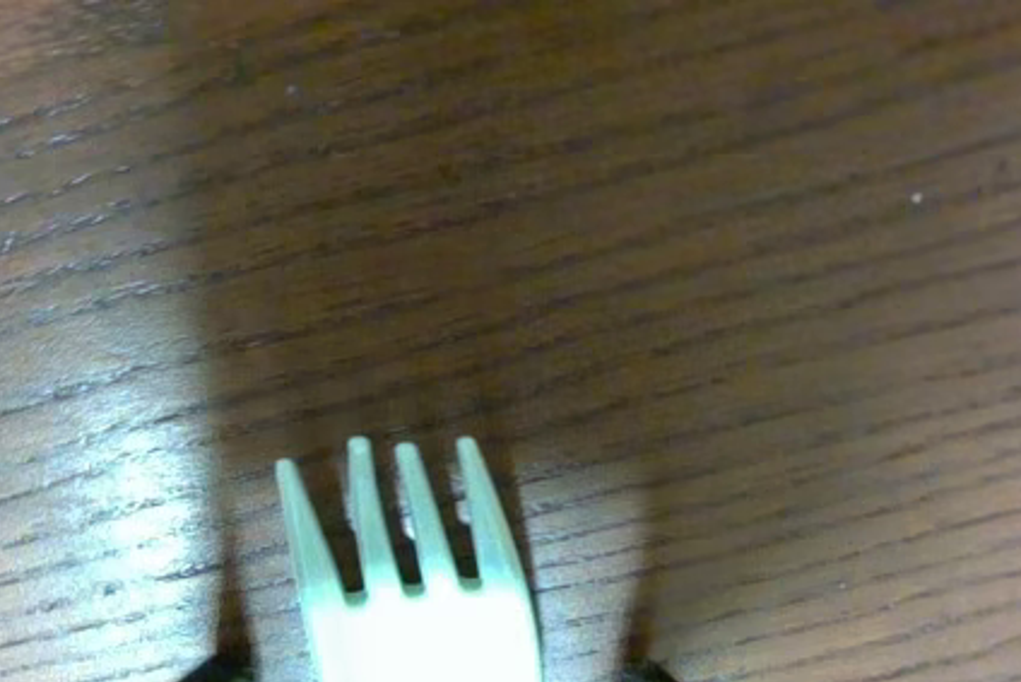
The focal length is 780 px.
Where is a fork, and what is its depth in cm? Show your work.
Pixel: (425, 649)
Opposite edges: (321, 678), (536, 624)
Size in the image = √((536 - 321)² + (678 - 624)²) = 222 px
Physical size ≈ 2.6 cm
Depth = focal length × physical size / size in the image = 780 × 2.6 / 222 = 9.1 cm
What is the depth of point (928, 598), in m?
0.09
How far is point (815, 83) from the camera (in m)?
0.07
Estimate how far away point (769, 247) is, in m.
0.07
